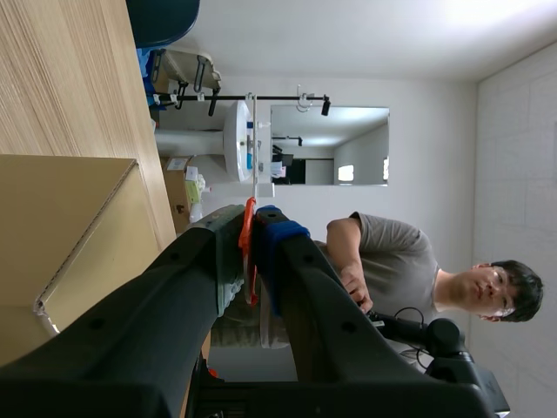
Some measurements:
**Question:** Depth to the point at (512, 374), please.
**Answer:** Approximately 208.7 centimeters.

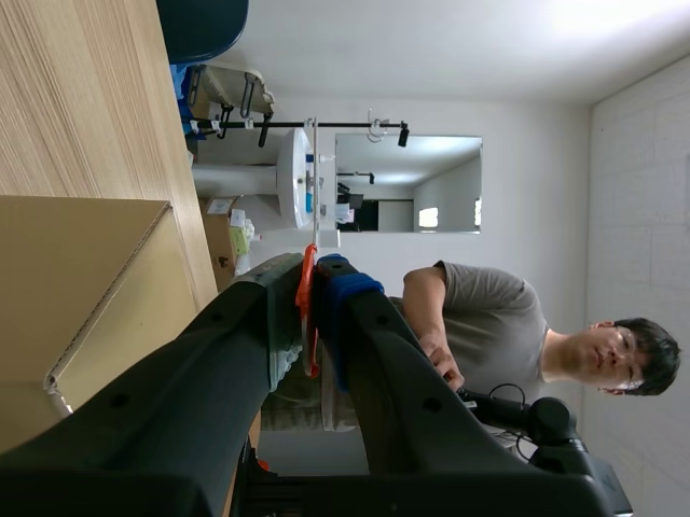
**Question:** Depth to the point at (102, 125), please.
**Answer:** Approximately 33.2 centimeters.

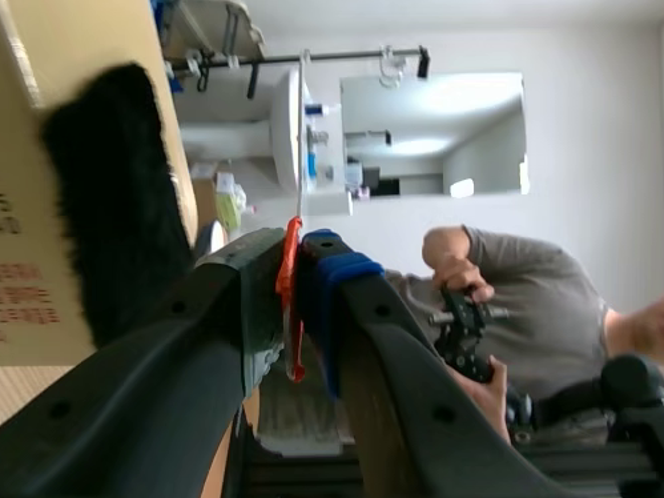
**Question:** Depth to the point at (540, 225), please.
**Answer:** Approximately 235.8 centimeters.

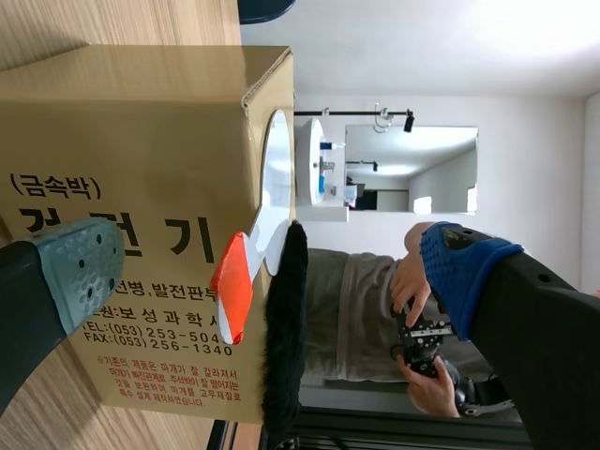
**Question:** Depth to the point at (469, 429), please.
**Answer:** Approximately 72.8 centimeters.

